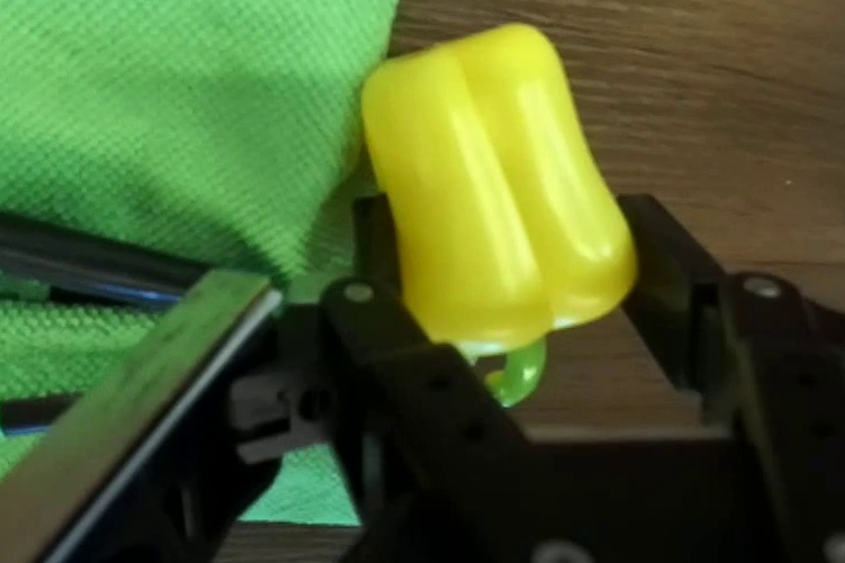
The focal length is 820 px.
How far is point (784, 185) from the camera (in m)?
0.233
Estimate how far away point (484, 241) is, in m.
0.147
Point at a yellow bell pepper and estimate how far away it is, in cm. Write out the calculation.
Location: (493, 191)
Edge pixels: (446, 43), (540, 339)
Span in pixels = sqrt((540 - 446)^2 + (339 - 43)^2) = 311 px
Actual span: about 5.9 cm
Distance = focal length * actual span / span in pixels = 820 * 5.9 / 311 = 15.6 cm
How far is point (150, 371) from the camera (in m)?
0.104
